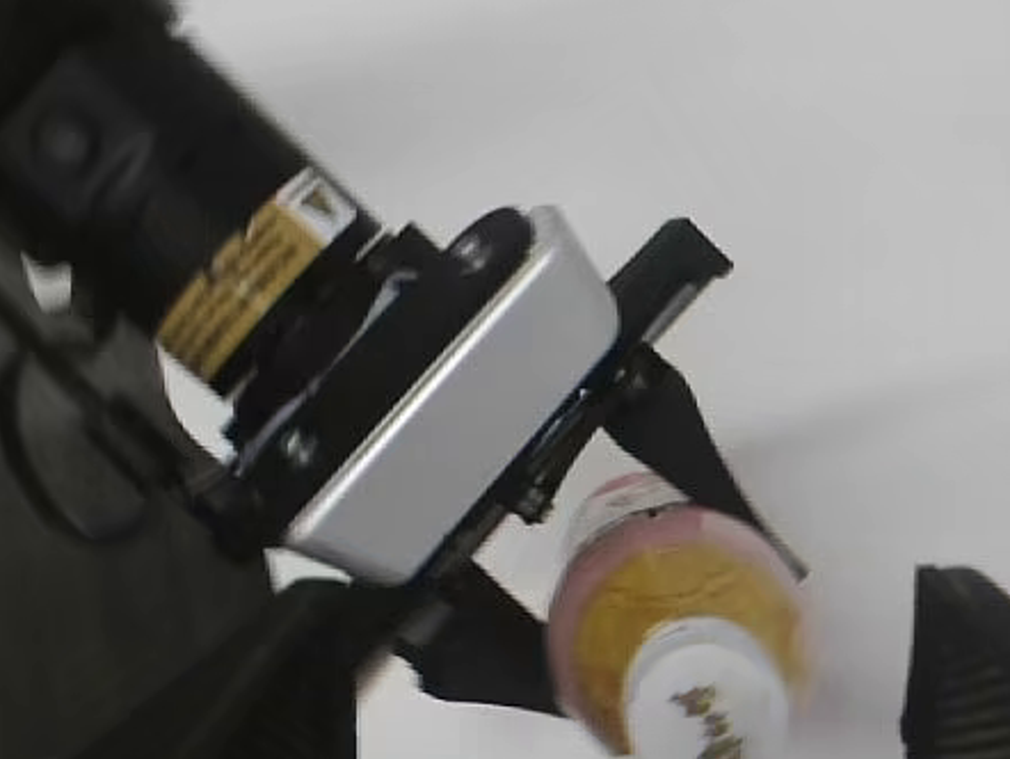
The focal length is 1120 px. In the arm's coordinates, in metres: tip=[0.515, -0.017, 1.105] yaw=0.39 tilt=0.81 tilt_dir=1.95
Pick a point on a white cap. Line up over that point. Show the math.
White cap: at (704, 689)
Spot straight below the gripper: (621, 739)
Error right in the image ≈ 0.014 m
Error up in the image ≈ 0.007 m
Image right, in the arm's axes = (cos(yaw), sin(yaw)) = (cos(0.39), sin(0.39)) = (0.925, 0.380)
Image up, in the arm's axes = (-sin(yaw), cos(yaw)) = (-0.380, 0.925)
Move = error right · image right + error up · image up = 0.014 · (0.925, 0.380) + 0.007 · (-0.380, 0.925) = (0.010, 0.012) m
New position = tip + move = (0.515, -0.017) + (0.010, 0.012) = (0.525, -0.005) m
Distance to move = √(0.010² + 0.012²) = 0.016 m
Lined up before the move (within 0.02 m)? 0.016 < 0.02, so yes
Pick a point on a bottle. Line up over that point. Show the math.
Bottle: at (675, 638)
Spot straight below the gripper: (621, 739)
Error right in the image ≈ 0.009 m
Error up in the image ≈ 0.018 m
Image right, in the arm's axes = (cos(yaw), sin(yaw)) = (cos(0.39), sin(0.39)) = (0.925, 0.380)
Image up, in the arm's axes = (-sin(yaw), cos(yaw)) = (-0.380, 0.925)
Move = error right · image right + error up · image up = 0.009 · (0.925, 0.380) + 0.018 · (-0.380, 0.925) = (0.001, 0.020) m
New position = tip + move = (0.515, -0.017) + (0.001, 0.020) = (0.516, 0.003) m
Distance to move = √(0.001² + 0.020²) = 0.02002 m
Lined up before the move (within 0.02 m)? 0.02002 ≥ 0.02, so no
